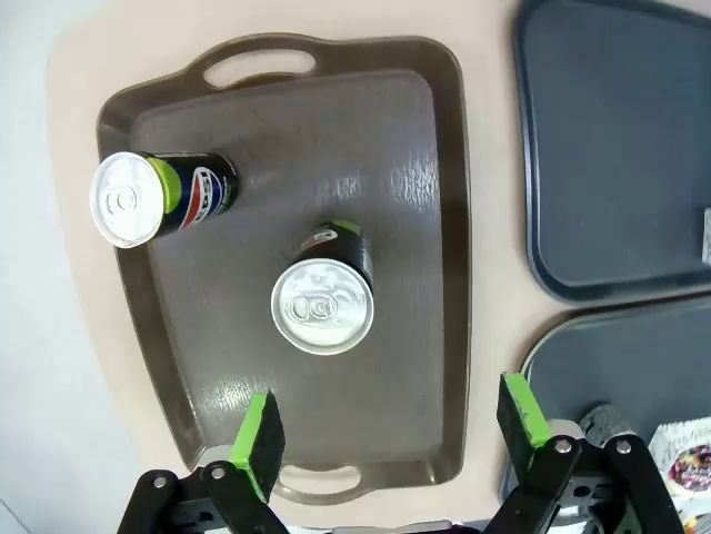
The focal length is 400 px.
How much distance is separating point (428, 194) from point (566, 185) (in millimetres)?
113

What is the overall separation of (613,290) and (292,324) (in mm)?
284

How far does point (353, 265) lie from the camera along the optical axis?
0.205 m

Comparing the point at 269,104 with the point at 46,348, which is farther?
the point at 46,348

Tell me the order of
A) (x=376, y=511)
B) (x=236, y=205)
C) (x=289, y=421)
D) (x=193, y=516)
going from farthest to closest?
(x=376, y=511)
(x=289, y=421)
(x=236, y=205)
(x=193, y=516)

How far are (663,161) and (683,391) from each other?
267 mm

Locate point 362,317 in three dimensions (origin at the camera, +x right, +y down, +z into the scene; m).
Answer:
(0.004, 0.023, 0.202)

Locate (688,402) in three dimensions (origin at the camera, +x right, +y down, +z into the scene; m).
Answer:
(0.398, 0.155, 0.344)

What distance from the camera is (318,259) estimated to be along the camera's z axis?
19.3cm

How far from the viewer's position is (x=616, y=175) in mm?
279

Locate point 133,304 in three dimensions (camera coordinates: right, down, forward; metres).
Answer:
(-0.195, 0.028, 0.319)

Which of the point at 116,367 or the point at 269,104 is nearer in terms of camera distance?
the point at 269,104

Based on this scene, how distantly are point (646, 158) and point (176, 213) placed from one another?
0.358 metres

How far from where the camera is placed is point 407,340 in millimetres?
333

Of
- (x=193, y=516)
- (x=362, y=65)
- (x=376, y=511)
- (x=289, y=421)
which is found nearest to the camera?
(x=193, y=516)

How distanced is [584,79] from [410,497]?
442 millimetres

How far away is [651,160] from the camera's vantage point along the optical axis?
0.888ft

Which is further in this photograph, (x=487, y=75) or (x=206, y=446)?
(x=206, y=446)

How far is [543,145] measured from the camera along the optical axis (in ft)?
0.909

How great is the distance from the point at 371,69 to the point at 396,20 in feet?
0.145

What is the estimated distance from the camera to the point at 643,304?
0.315 meters

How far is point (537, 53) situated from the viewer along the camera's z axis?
0.255 metres

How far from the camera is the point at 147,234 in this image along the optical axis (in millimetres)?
193
